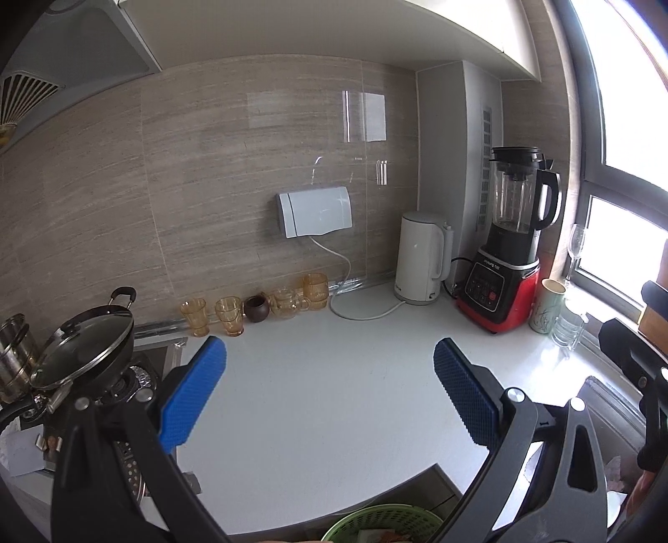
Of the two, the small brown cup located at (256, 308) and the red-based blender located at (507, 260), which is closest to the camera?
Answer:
red-based blender
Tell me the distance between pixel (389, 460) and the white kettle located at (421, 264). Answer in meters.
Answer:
0.502
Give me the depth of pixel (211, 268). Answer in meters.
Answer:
0.638
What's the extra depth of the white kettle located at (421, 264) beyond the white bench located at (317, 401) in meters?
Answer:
0.226
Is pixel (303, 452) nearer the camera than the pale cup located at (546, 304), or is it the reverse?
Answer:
pixel (303, 452)
